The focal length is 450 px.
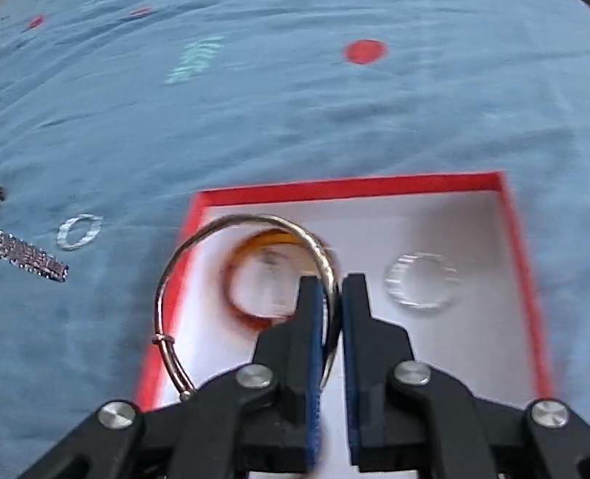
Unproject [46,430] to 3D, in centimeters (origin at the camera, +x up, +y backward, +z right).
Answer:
(-13.7, -25.2, -17.0)

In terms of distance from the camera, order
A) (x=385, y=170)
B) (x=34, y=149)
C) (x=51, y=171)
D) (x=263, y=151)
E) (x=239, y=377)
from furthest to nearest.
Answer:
(x=34, y=149) → (x=51, y=171) → (x=263, y=151) → (x=385, y=170) → (x=239, y=377)

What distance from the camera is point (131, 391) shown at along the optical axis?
26.0cm

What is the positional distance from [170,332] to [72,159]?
0.255 meters

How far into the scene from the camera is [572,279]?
0.233 meters

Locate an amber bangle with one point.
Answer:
(242, 315)

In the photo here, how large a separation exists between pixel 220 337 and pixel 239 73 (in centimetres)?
29.4

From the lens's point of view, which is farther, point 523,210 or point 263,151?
point 263,151

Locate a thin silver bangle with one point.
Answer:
(192, 256)

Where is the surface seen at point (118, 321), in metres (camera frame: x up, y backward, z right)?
(-0.060, -0.291, -0.123)

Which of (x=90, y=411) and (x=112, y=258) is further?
(x=112, y=258)

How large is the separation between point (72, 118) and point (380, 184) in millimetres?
383

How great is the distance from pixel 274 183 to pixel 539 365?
9.07 inches

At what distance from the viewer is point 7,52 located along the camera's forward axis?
2.240 ft

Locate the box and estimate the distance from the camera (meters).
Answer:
[519,263], 0.224 meters

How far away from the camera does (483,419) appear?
0.236 ft

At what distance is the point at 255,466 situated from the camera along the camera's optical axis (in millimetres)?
75

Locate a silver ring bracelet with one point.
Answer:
(420, 278)

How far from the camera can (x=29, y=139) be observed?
0.459m

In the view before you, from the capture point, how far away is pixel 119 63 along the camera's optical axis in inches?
20.60

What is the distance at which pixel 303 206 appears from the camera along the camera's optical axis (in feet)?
0.984

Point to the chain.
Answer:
(7, 244)
